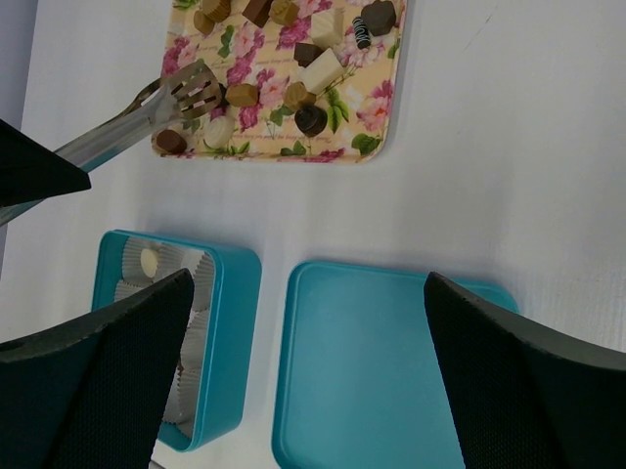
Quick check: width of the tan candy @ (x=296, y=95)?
Maybe 2.1 cm.

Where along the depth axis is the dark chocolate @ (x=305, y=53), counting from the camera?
Roughly 33.7 cm.

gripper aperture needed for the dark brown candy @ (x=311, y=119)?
Looks like 2.5 cm.

